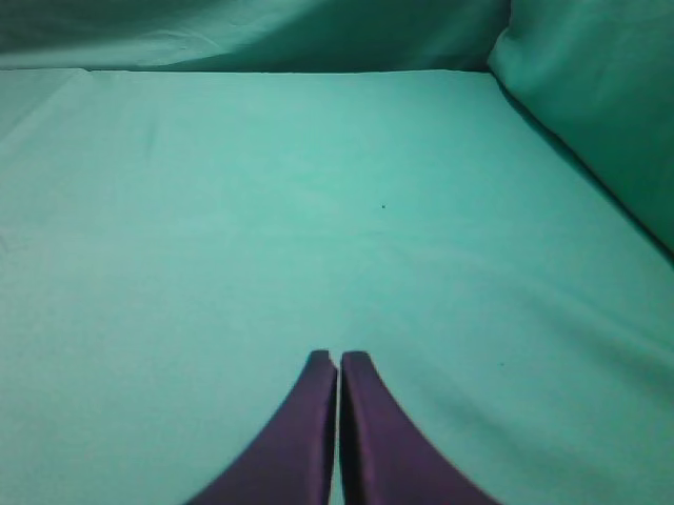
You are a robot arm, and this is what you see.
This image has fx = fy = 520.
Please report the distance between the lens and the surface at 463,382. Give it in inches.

Roughly 10.9 inches.

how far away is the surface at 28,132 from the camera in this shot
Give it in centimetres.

Roughly 51.3 centimetres from the viewpoint.

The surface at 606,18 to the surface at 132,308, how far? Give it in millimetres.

~400 millimetres

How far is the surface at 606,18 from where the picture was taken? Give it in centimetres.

About 39.7 centimetres.

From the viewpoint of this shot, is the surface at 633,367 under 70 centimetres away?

Yes.

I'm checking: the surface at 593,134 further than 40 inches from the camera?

No.

